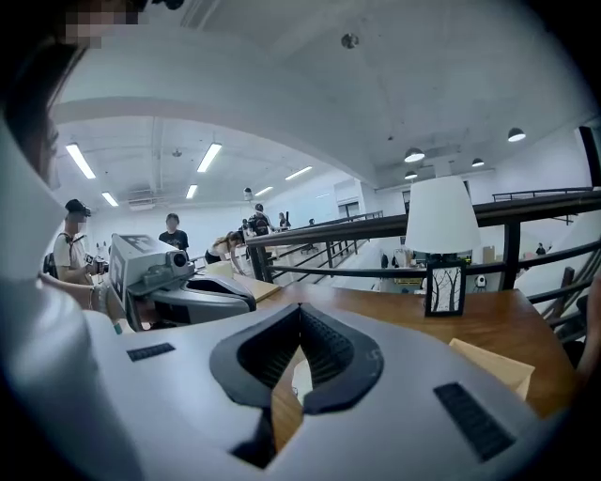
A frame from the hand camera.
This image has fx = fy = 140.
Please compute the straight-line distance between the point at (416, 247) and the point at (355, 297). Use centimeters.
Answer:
30.1 cm.
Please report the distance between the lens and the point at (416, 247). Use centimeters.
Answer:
30.2 cm.
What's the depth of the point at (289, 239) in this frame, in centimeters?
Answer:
83.6 cm.
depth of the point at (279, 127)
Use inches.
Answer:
60.3 in.
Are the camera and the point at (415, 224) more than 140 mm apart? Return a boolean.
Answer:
True
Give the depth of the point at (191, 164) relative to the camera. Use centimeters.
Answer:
338.9 cm.
